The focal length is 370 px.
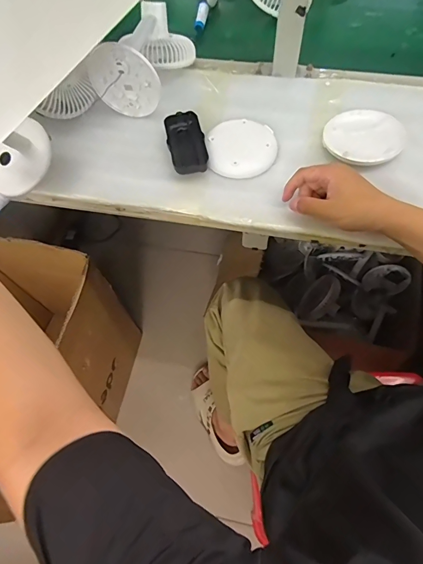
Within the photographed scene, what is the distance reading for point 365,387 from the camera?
21.96 inches

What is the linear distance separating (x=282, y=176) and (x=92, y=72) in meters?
0.326

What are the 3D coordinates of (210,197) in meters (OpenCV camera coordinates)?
(-0.002, -0.119, 0.513)

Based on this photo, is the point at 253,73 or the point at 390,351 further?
the point at 390,351

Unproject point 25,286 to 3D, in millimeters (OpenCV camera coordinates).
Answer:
(-555, 13, 1093)

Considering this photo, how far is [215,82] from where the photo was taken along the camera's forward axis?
61.5 centimetres

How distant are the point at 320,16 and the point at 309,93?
0.262 metres

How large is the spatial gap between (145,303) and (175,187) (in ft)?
3.521

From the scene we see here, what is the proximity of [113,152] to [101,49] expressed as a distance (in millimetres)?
138

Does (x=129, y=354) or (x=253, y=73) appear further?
(x=129, y=354)

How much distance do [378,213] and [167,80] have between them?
15.81 inches

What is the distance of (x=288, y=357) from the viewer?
582mm

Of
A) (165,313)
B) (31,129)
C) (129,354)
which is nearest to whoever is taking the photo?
(31,129)

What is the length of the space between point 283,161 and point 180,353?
1180 millimetres

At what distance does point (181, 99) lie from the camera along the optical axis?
1.920 feet

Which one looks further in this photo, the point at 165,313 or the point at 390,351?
the point at 165,313

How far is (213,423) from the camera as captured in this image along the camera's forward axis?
1012mm

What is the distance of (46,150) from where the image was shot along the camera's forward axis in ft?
1.649

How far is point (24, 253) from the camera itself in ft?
2.673

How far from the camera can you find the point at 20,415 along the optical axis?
254mm

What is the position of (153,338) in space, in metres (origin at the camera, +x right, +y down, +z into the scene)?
(-0.250, 0.242, 1.564)

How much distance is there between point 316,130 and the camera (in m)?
0.579

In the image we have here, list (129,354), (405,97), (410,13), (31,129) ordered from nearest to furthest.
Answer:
(31,129), (405,97), (410,13), (129,354)
